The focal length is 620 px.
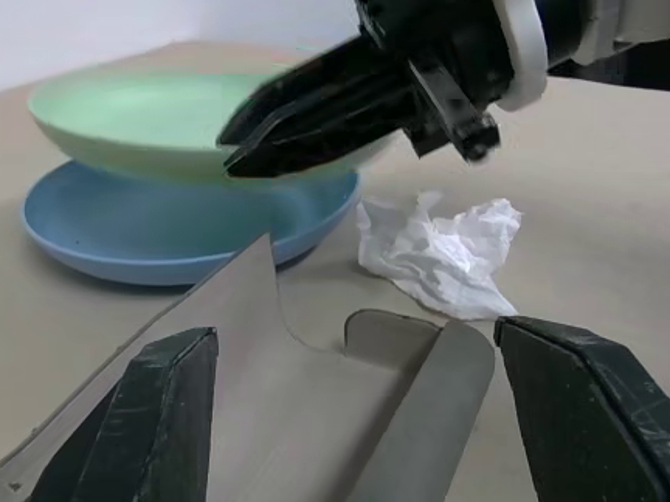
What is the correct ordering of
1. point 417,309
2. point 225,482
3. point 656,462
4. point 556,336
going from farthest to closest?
point 417,309, point 225,482, point 556,336, point 656,462

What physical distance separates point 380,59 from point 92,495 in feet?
0.63

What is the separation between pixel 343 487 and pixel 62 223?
22.0 cm

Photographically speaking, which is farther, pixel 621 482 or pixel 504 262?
pixel 504 262

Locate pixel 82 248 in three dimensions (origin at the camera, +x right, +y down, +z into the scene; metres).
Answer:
(-0.128, -0.001, 0.302)

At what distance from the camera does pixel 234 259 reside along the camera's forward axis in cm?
21.4

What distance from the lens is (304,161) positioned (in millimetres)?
232

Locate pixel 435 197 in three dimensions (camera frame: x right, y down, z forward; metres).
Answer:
(0.058, -0.031, 0.364)

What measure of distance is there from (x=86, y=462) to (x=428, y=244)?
0.24 meters

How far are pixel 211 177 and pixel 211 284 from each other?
0.06m

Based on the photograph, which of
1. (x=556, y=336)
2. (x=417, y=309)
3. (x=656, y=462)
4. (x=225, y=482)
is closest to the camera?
(x=656, y=462)

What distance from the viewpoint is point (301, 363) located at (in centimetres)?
23.4

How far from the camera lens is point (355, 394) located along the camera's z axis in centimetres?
22.1

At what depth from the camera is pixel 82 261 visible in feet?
0.91

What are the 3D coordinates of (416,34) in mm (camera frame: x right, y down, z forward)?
(26, -71, 205)

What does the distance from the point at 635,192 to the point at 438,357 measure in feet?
0.79

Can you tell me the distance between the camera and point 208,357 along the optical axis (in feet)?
0.32

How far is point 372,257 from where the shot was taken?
300 millimetres

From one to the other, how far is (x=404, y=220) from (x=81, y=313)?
15.9 cm

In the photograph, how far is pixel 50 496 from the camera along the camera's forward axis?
0.194 feet

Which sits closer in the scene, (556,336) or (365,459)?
(556,336)

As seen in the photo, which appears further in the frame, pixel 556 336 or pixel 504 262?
pixel 504 262

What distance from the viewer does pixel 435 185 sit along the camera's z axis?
38.5 centimetres
